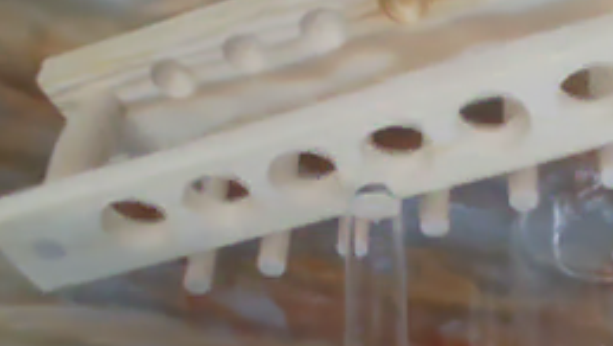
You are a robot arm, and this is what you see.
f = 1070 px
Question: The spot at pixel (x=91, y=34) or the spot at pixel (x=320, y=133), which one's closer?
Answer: The spot at pixel (x=320, y=133)

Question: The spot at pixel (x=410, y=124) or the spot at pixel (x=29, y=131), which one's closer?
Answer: The spot at pixel (x=410, y=124)

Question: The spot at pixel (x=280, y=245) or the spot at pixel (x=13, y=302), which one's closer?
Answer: The spot at pixel (x=280, y=245)

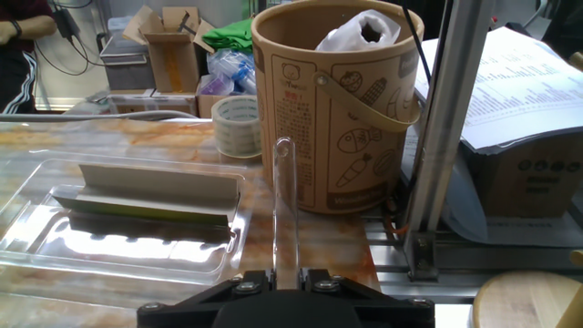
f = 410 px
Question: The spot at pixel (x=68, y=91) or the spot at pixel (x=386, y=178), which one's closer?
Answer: The spot at pixel (x=386, y=178)

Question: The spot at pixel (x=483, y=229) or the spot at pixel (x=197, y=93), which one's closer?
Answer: The spot at pixel (x=483, y=229)

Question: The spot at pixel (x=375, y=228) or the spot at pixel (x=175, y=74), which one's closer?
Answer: The spot at pixel (x=375, y=228)

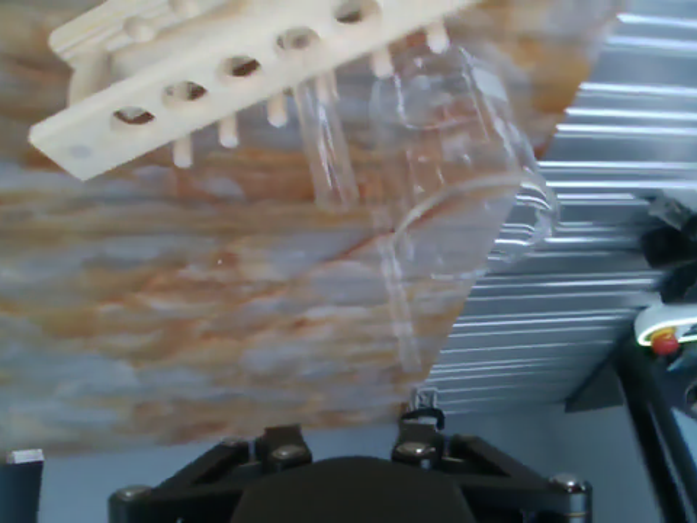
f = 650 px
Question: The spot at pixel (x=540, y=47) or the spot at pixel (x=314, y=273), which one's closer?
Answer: The spot at pixel (x=540, y=47)

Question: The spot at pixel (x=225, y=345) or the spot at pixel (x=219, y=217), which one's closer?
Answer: The spot at pixel (x=219, y=217)

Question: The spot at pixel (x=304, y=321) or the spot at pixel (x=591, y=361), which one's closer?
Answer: The spot at pixel (x=304, y=321)

